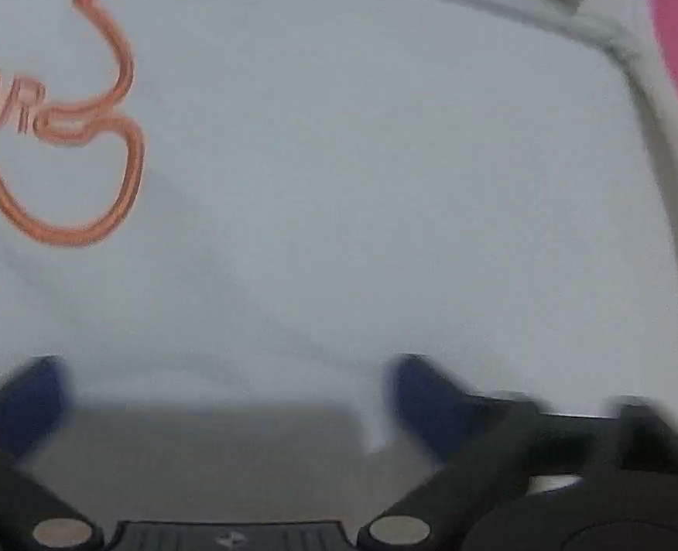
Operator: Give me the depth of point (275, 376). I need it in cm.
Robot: 17.5 centimeters
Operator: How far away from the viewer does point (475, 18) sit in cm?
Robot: 22.1 centimeters
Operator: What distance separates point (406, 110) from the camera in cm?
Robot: 20.5 centimeters
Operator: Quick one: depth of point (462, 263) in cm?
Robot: 19.5 centimeters
